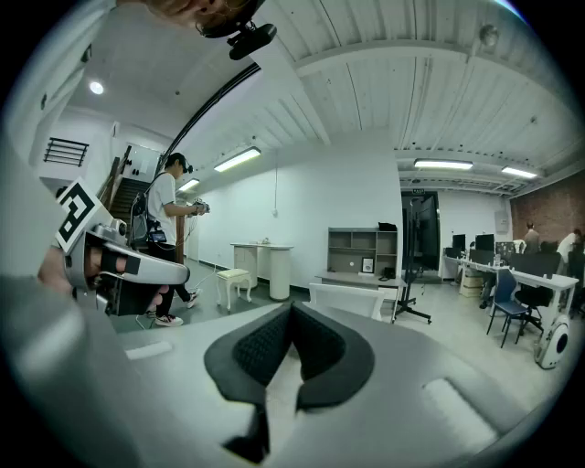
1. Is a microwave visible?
No.
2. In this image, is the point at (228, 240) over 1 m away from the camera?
Yes.
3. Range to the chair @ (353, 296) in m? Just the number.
0.73
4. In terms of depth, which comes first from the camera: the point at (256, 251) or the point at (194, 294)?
point at (194, 294)
